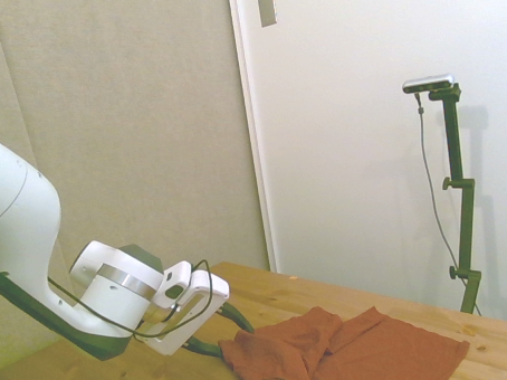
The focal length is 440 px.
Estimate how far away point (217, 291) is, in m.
0.802
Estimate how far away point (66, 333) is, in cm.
60.7
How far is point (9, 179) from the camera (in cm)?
48.9
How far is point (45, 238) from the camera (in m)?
0.537
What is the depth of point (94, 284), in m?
0.679
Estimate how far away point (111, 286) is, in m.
0.664
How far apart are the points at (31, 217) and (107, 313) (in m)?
0.201
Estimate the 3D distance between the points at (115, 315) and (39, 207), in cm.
21.2
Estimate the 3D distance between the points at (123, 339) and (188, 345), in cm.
22.5
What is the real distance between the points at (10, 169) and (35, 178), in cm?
3.1
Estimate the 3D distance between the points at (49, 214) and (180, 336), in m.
0.402
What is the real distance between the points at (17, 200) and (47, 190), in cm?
4.3
